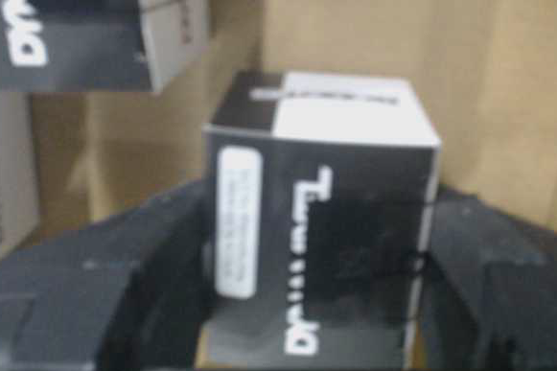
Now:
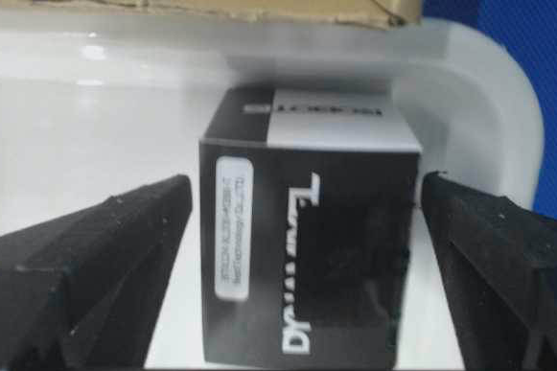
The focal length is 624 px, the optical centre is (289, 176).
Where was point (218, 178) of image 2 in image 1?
moved
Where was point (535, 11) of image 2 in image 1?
out of view
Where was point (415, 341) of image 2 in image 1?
out of view
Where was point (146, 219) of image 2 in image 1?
on the gripper
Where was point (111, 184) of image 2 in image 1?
out of view
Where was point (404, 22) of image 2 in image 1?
out of view
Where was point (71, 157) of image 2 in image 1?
out of view
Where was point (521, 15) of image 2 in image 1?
out of view
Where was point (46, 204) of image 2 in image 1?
out of view
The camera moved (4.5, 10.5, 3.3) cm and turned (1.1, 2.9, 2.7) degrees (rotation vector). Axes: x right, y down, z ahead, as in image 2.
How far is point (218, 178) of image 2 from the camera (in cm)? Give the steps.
Match in image 1: it moved, so can't triangulate
Depth by eye ≈ 13.4 cm
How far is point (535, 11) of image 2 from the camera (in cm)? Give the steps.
Match in image 1: out of view, so can't triangulate
Depth by eye ≈ 17.7 cm
